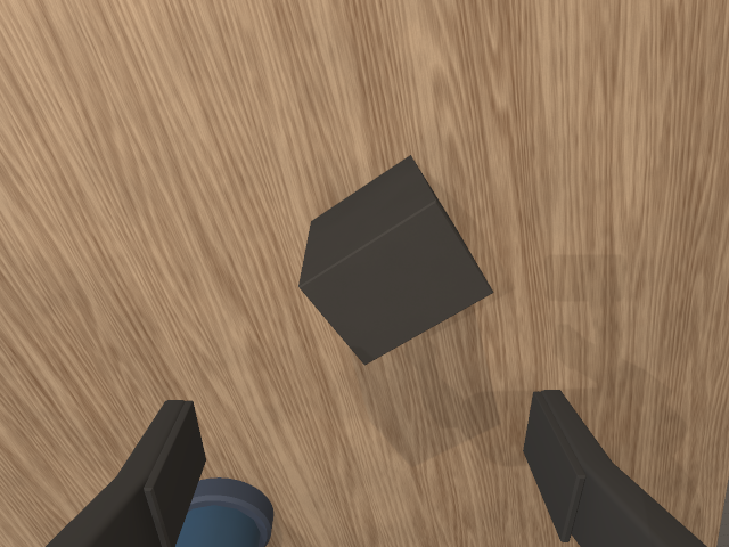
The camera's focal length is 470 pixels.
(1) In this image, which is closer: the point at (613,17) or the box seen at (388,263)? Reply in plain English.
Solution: The box seen at (388,263) is closer to the camera.
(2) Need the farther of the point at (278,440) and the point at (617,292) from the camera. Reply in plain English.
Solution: The more distant is the point at (278,440).
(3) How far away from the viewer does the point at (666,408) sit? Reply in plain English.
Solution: Approximately 38 cm.
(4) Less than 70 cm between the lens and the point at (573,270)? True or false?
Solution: true
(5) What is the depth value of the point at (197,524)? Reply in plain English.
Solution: Maybe 37 cm.
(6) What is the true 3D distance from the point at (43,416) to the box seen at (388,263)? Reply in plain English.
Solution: Somewhere around 32 cm.
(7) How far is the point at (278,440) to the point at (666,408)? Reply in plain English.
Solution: They're about 32 cm apart.
